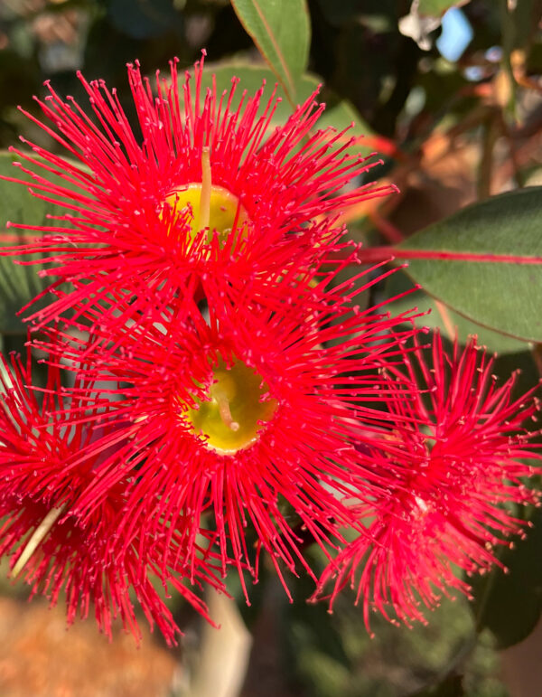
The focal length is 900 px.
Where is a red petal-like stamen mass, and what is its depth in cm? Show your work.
Pixel: (287, 447)
Edge pixels: (87, 493), (406, 387)
Size in the image = sqrt((406 - 87)^2 + (493 - 387)^2) = 336 px
Real size ≈ 4.0 cm
Depth = focal length * real size / size in the image = 900 * 4.0 / 336 = 10.7 cm
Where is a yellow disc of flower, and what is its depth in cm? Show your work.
Pixel: (232, 409)
Edge pixels: (213, 449), (252, 370)
Size in the image = sqrt((252 - 213)^2 + (449 - 370)^2) = 88 px
Real size ≈ 1.1 cm
Depth = focal length * real size / size in the image = 900 * 1.1 / 88 = 11.3 cm
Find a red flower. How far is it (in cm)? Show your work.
Pixel: (185, 191)
Edge pixels: (12, 223), (388, 188)
Size in the image = sqrt((388 - 12)^2 + (223 - 188)^2) = 378 px
Real size ≈ 4.6 cm
Depth = focal length * real size / size in the image = 900 * 4.6 / 378 = 11.0 cm
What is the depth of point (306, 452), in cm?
10.8
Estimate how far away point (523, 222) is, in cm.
11.6
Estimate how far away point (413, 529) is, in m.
0.11
